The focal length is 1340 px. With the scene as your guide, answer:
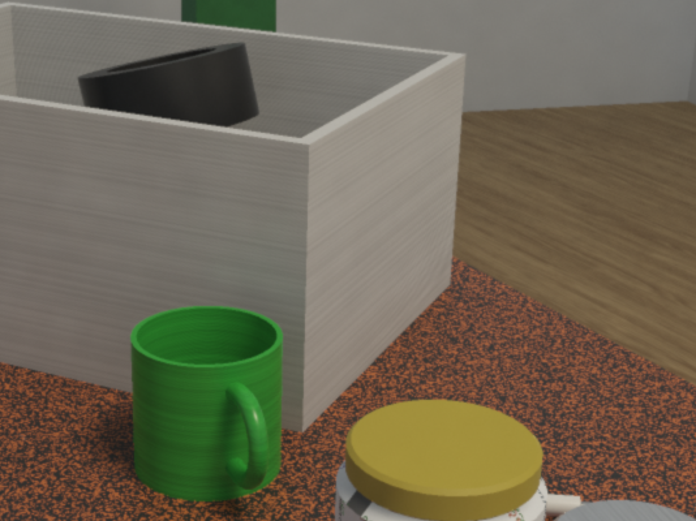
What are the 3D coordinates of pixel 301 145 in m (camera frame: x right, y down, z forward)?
(-0.024, -0.060, 0.703)

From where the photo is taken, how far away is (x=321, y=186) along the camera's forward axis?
2.380 ft

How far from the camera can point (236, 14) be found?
227.5 centimetres

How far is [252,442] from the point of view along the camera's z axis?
0.64 metres

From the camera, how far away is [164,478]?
68.7cm

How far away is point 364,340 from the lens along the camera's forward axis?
2.729 feet

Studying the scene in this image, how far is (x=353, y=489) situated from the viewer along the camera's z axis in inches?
21.17

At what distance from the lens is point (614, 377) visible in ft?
2.77

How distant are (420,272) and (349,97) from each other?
0.465 ft

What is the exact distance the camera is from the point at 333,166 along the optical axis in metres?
0.74

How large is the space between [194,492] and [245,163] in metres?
0.18

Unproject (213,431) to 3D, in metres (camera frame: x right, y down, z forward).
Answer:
(-0.068, 0.087, 0.672)

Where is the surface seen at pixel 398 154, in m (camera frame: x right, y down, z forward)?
(0.031, -0.066, 0.832)

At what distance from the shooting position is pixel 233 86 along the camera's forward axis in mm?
879
